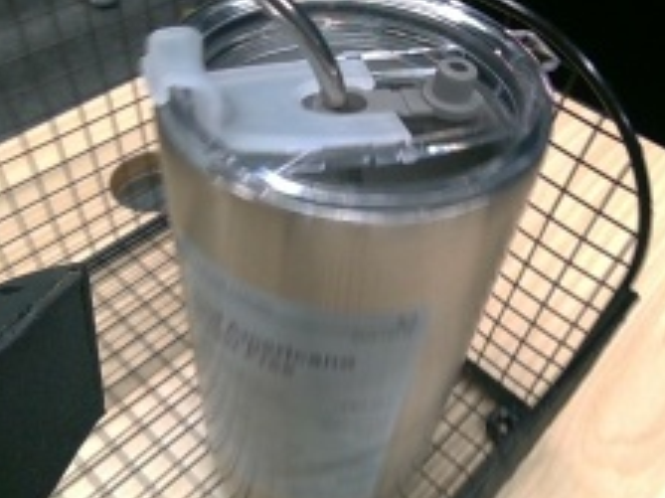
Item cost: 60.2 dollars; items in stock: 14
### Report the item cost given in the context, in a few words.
60.2 dollars

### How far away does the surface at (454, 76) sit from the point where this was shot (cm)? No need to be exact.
roughly 15 centimetres

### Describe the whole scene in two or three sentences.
A stainless steel tumbler with a clear lid and a metal straw stands in a black wire mesh basket, with a blurry printed label on its side. The basket rests on a light wood surface that has a round hole in it. A dark, angular object shows at the left edge, and the background is dark.

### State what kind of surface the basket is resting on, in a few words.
A light wood surface

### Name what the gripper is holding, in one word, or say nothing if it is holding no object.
Nothing

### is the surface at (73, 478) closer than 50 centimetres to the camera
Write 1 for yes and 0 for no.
1

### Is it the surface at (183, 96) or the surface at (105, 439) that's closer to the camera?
the surface at (183, 96)

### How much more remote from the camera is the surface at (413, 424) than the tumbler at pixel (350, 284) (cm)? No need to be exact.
roughly 6 centimetres

